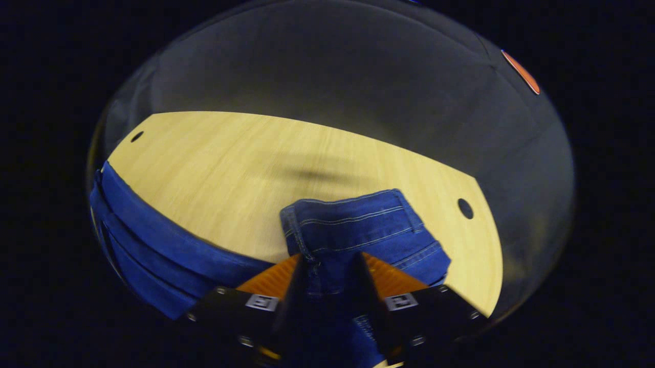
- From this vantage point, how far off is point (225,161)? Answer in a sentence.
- Relative to the camera, point (225,161) sits at a depth of 0.218 m.
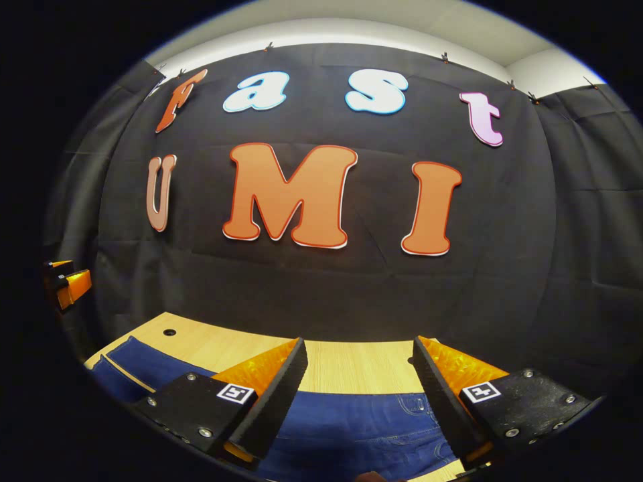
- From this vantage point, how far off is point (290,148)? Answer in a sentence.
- Relative to the camera, point (290,148) sits at a depth of 0.613 m.
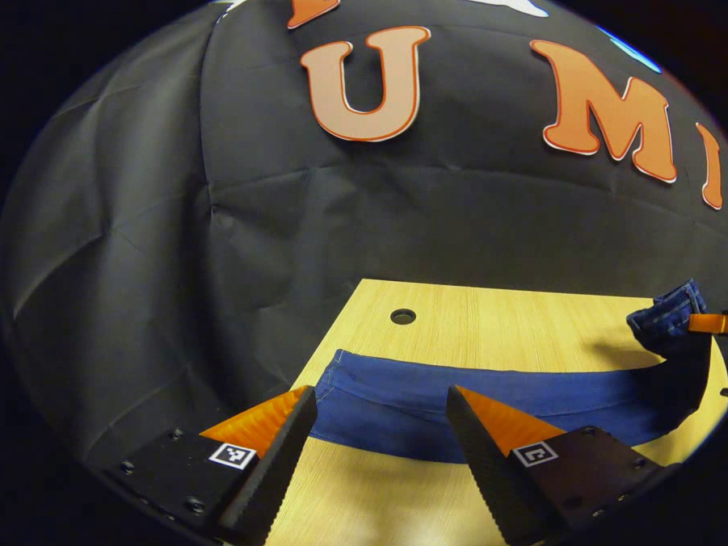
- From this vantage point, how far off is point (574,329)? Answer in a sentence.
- Relative to the camera, point (574,329) sits at a depth of 0.416 m.
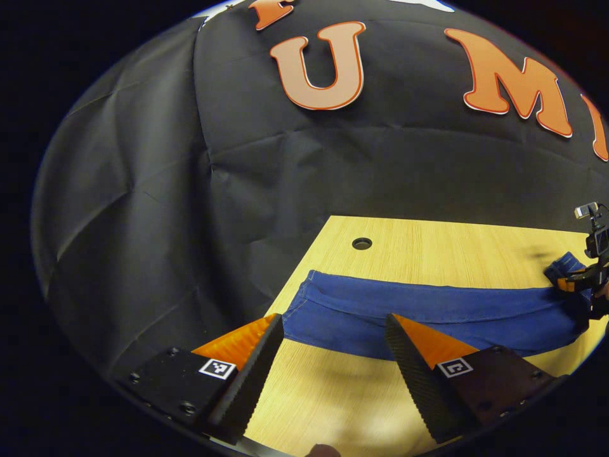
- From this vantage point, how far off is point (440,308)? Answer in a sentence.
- Relative to the camera, point (440,308) sits at a depth of 0.289 m.
